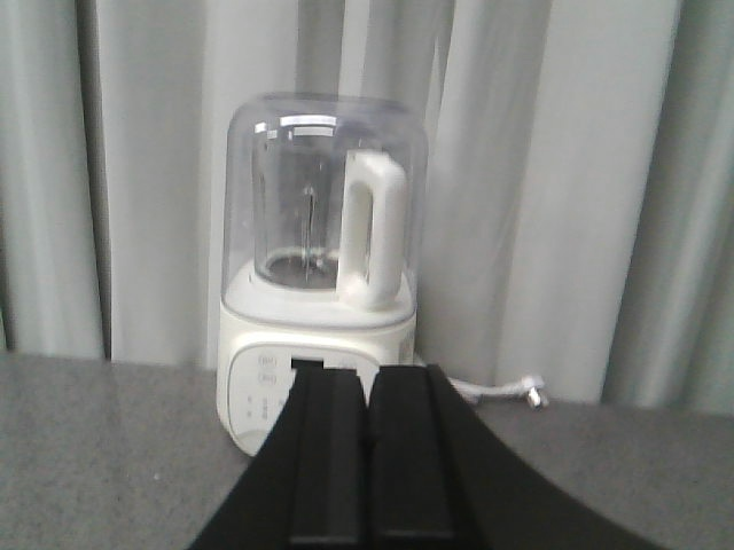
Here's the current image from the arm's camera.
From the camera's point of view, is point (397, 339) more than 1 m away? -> Nope.
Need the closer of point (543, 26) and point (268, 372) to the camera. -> Going with point (268, 372).
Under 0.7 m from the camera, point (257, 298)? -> Yep.
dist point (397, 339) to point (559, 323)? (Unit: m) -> roughly 0.267 m
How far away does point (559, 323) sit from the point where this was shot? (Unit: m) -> 0.705 m.
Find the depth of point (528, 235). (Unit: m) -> That's 0.690 m.
